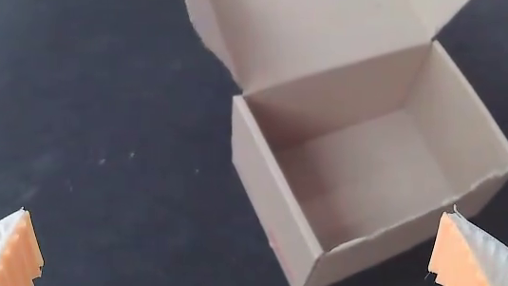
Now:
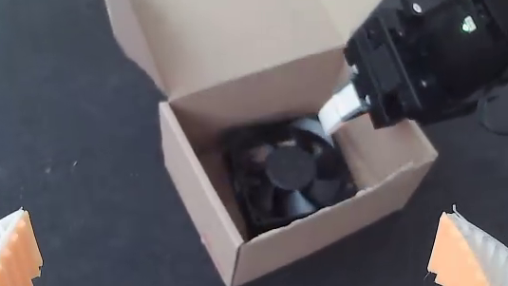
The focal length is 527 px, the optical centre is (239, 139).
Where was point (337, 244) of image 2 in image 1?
[410, 254]
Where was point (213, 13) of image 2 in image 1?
[293, 0]
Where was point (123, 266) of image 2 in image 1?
[183, 269]
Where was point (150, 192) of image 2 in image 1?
[215, 189]
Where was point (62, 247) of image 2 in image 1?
[115, 246]
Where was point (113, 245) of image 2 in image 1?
[172, 246]
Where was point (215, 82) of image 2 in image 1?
[295, 75]
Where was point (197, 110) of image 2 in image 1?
[274, 105]
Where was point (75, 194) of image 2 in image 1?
[132, 188]
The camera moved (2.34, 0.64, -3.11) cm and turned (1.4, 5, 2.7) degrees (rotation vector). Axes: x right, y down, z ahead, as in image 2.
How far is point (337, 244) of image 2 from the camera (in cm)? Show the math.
Match in image 1: (410, 254)
Lens distortion: too large to triangulate
Depth: about 42.8 cm
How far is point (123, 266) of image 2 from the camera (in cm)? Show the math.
Match in image 1: (183, 269)
Lens distortion: too large to triangulate
Depth: about 40.0 cm
